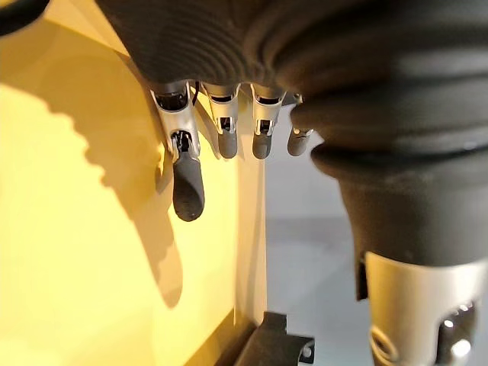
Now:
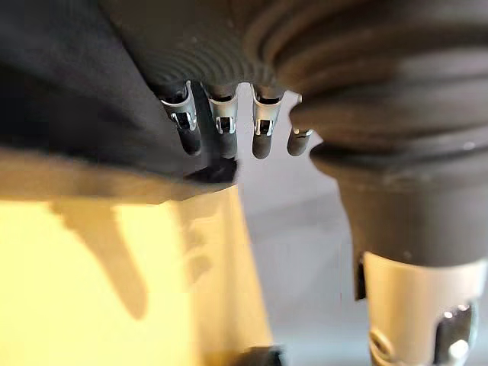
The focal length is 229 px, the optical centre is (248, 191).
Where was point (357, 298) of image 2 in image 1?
on the gripper
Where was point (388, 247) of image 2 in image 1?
on the gripper
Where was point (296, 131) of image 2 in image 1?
on the gripper
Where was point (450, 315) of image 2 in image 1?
moved
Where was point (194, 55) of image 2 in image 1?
on the gripper
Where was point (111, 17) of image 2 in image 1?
on the gripper
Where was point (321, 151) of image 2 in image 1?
on the gripper
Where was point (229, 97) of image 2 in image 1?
on the gripper
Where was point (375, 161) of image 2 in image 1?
on the gripper
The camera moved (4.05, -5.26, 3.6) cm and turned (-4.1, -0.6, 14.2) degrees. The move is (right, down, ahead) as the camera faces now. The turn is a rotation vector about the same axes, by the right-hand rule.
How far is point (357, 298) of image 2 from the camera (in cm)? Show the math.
In image 1: it moves with the camera, so can't triangulate
Depth by eye ≈ 7.9 cm
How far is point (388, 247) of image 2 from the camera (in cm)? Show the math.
In image 1: it moves with the camera, so can't triangulate
Depth by eye ≈ 5.6 cm
